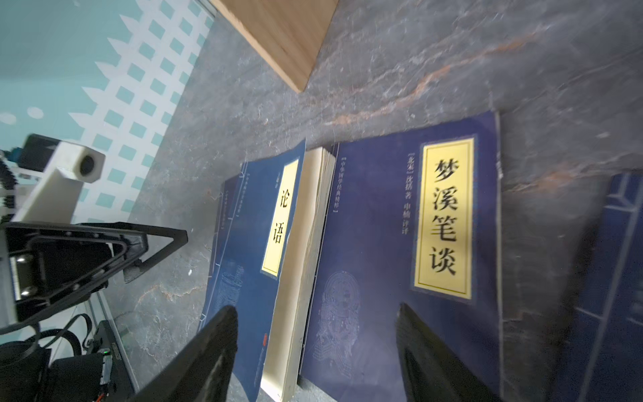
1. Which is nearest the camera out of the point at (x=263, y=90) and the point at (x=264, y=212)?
point at (x=264, y=212)
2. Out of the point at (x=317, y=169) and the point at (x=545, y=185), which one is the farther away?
point at (x=317, y=169)
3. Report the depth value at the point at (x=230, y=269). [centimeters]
23.3
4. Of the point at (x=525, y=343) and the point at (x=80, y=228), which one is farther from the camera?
point at (x=80, y=228)
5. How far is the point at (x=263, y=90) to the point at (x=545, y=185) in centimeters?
33.5
